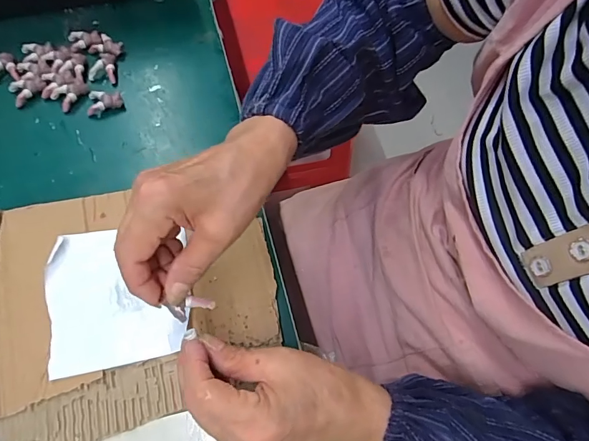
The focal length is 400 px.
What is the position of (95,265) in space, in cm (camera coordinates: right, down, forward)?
(-17.5, 3.9, 34.8)

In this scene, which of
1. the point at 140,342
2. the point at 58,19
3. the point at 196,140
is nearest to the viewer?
the point at 140,342

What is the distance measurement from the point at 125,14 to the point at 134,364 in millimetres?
412

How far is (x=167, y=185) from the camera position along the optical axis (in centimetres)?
23.6

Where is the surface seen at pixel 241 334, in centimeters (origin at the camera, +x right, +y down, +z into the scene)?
(-4.4, 9.5, 33.1)

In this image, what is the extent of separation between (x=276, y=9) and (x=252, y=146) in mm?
764

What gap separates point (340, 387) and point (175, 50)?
41.3 cm

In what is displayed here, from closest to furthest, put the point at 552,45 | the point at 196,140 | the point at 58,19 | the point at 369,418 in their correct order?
the point at 552,45 → the point at 369,418 → the point at 196,140 → the point at 58,19

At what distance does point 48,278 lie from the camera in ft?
1.103

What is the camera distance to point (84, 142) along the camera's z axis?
0.409 m

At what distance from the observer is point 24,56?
0.443m

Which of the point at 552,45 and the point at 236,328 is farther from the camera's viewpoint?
the point at 236,328

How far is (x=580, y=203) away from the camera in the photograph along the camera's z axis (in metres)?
0.221

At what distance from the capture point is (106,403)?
30.8 cm

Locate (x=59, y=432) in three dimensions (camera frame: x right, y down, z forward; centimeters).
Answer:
(-17.7, 16.0, 29.9)

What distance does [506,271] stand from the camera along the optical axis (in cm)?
25.4

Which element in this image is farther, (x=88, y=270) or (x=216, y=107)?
(x=216, y=107)

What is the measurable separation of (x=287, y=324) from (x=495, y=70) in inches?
9.63

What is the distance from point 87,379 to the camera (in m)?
0.312

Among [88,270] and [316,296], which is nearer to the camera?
[88,270]

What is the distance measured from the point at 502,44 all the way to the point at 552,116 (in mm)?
60

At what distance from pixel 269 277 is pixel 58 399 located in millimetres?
188

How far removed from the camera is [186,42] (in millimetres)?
475
